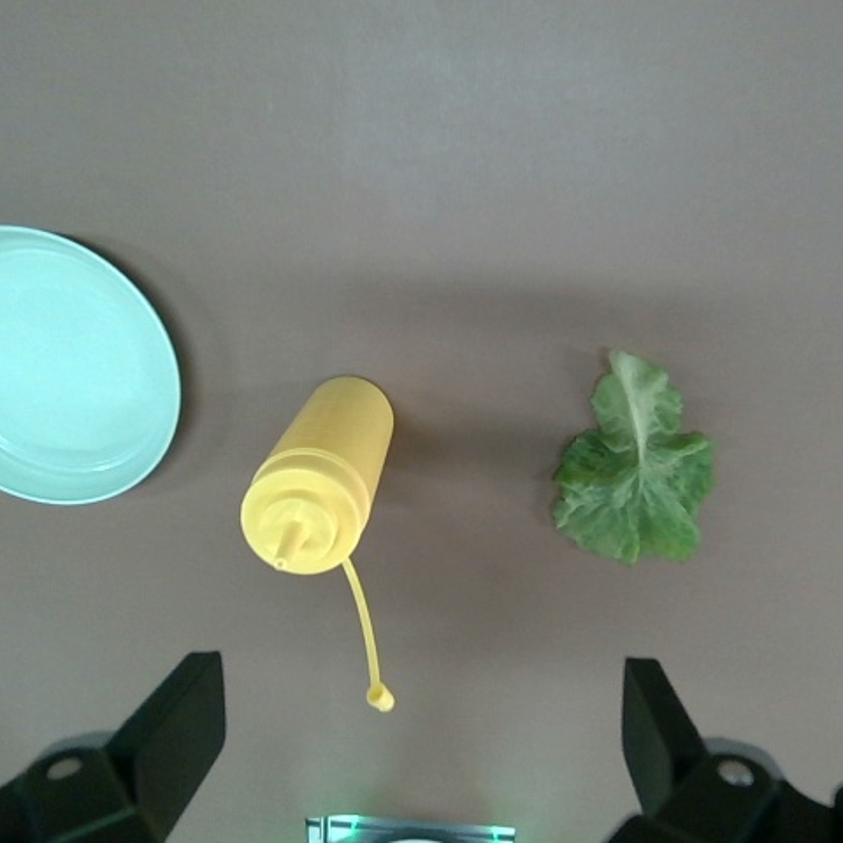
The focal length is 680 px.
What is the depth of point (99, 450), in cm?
50.6
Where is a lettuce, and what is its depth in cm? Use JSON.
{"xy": [633, 478], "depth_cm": 49.0}
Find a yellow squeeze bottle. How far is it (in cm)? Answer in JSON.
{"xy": [308, 501], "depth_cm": 33.2}
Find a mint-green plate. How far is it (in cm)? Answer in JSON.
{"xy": [46, 387], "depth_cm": 49.0}
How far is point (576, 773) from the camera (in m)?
0.61
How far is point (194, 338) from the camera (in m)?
0.48
